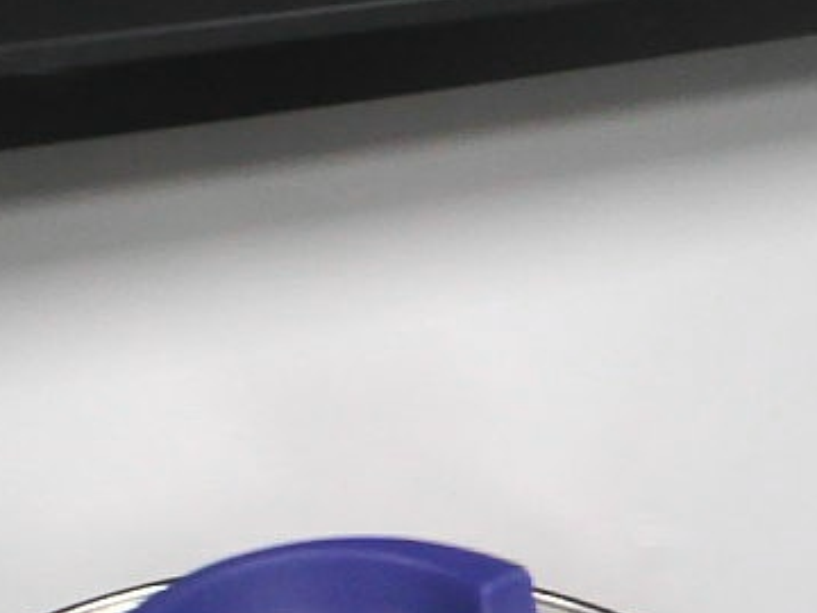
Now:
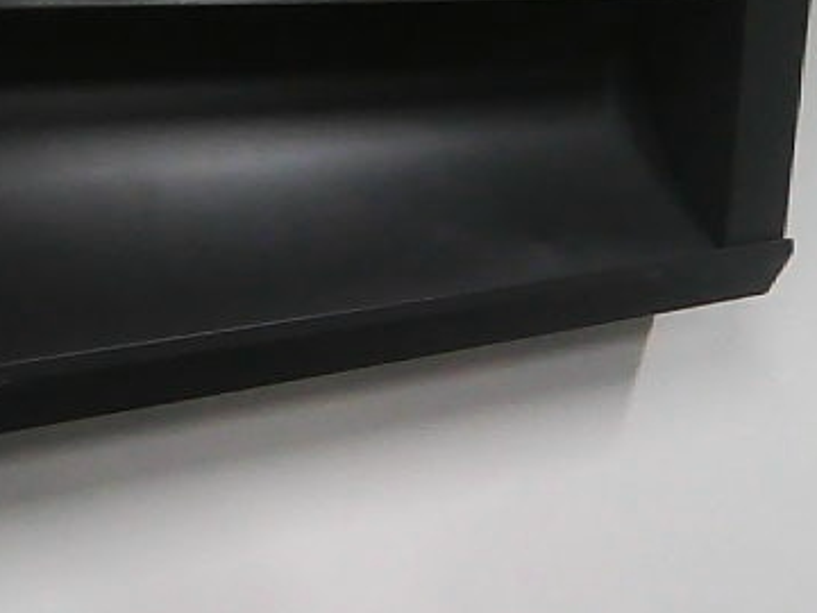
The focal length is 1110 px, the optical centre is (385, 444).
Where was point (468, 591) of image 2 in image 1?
[652, 389]
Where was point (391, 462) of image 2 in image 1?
[565, 223]
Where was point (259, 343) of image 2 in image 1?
[397, 29]
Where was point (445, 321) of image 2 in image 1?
[652, 11]
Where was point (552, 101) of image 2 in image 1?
out of view
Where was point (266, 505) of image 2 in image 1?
[408, 271]
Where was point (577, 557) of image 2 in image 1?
[791, 353]
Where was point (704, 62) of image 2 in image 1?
out of view
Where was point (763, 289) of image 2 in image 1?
out of view
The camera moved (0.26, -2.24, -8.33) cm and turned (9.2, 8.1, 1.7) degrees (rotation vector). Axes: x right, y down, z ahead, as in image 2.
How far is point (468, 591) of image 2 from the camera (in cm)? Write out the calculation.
In image 1: (652, 389)
Lens distortion: small
With the camera's turn undone = (652, 389) rotated by (-9.2, -8.1, -1.7) degrees = (492, 562)
Parallax in y = 562 − 591 = -29 px
Pixels from centre = 562 − 444 = 118 px
Depth = (focal length × move down − pixels from centre × move ahead) / parallax = (1110 × (-2.24) − 118 × (-8.33)) / (-29) = (-2486.4 − (-982.94)) / (-29) = -1503.46 / (-29) = 51.8 cm
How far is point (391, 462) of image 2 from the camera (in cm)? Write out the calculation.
In image 1: (565, 223)
Lens distortion: small
With the camera's turn undone = (565, 223) rotated by (-9.2, -8.1, -1.7) degrees = (401, 403)
Parallax in y = 403 − 462 = -59 px
Pixels from centre = 403 − 444 = -41 px
Depth = (focal length × move down − pixels from centre × move ahead) / parallax = (1110 × (-2.24) − (-41) × (-8.33)) / (-59) = (-2486.4 − 341.53) / (-59) = -2827.93 / (-59) = 47.9 cm
